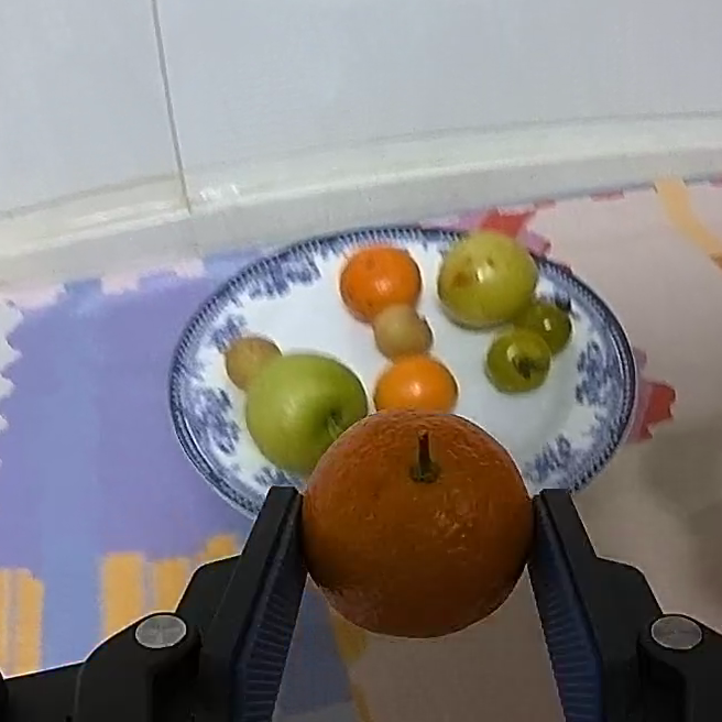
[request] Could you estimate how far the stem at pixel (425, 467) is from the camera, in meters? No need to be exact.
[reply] About 0.10 meters.
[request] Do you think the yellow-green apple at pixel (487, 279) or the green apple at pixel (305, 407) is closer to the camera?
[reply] The green apple.
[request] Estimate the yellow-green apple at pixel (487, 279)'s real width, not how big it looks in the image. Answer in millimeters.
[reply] About 49 millimeters.
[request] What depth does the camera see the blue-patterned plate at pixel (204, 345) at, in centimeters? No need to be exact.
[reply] About 32 centimeters.
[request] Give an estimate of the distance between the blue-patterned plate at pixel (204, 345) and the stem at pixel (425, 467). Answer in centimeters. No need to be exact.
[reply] About 25 centimeters.
